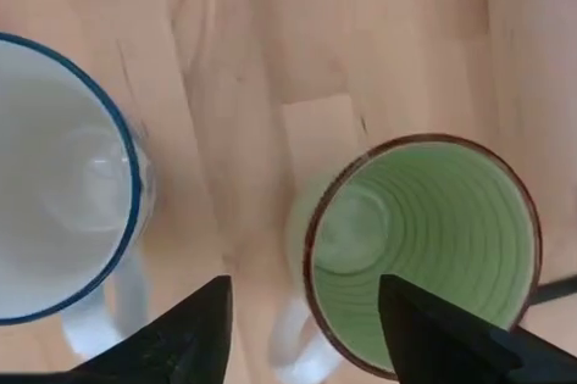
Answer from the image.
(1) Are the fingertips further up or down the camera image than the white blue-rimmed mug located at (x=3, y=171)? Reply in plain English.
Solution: In the camera image, the fingertips appear further down.
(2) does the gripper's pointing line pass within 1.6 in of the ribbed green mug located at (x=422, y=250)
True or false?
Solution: false
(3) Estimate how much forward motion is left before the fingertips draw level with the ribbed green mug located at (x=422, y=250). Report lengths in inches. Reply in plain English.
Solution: In the gripper's forward direction, the gap from the tips to the ribbed green mug located at (x=422, y=250) measures 3.5 in.
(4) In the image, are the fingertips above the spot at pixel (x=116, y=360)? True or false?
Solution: True.
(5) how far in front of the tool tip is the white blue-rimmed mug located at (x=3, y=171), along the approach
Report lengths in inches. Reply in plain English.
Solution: Along where the gripper points, the separation between its tips and the white blue-rimmed mug located at (x=3, y=171) is 2.9 in.
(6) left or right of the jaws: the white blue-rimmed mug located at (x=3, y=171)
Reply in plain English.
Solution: The white blue-rimmed mug located at (x=3, y=171) lies to the gripper's left.
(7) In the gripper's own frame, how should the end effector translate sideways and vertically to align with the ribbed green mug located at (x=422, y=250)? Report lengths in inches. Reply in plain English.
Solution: To center the ribbed green mug located at (x=422, y=250) on the tool axis, the gripper moves 2.6 in right and 1.1 in down.
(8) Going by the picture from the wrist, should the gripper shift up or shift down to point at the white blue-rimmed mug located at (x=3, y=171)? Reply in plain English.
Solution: In my own camera frame, to point at the white blue-rimmed mug located at (x=3, y=171) I have to go up.
